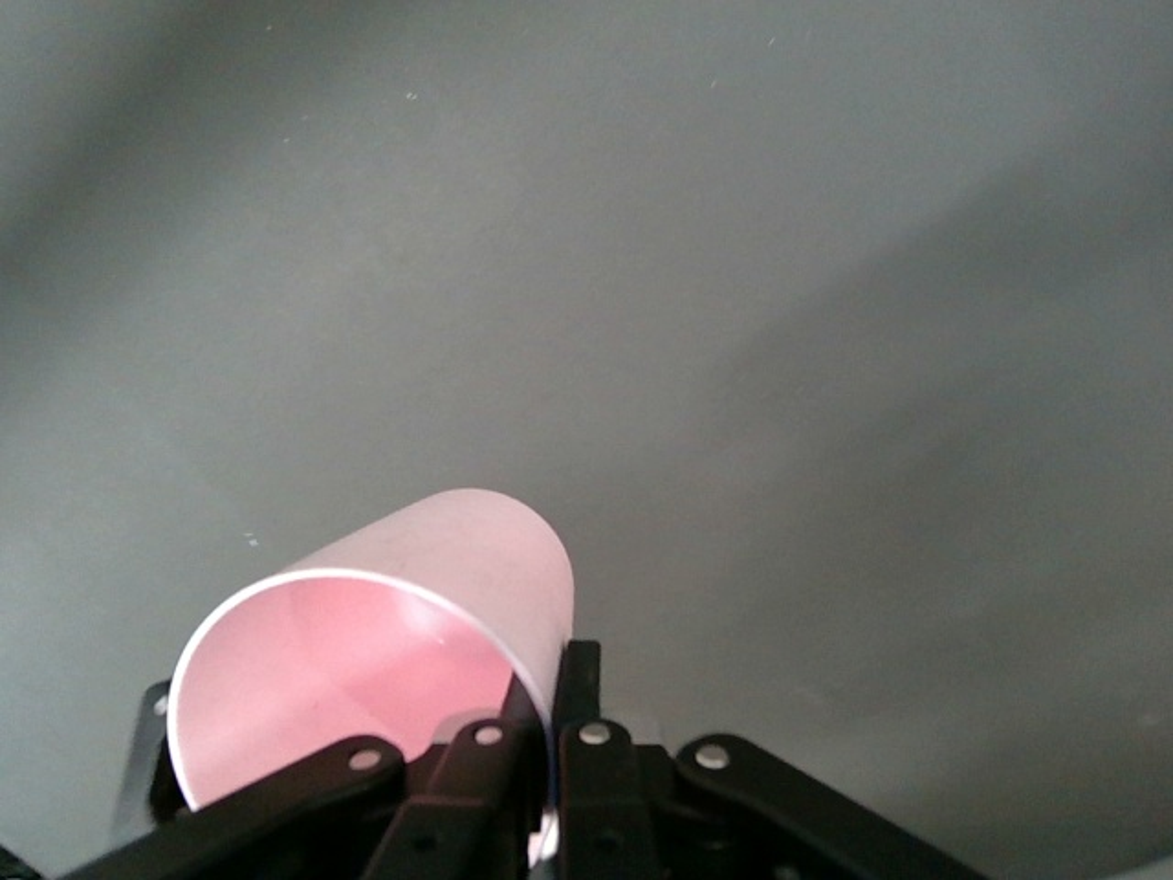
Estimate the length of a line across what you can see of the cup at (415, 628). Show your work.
Physical size ≈ 9.0 cm
Endpoints: (170, 693), (572, 588)
Size in the image = √((572 - 170)² + (693 - 588)²) = 415 px
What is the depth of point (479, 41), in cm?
46.9
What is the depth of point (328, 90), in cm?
49.2
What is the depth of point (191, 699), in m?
0.14
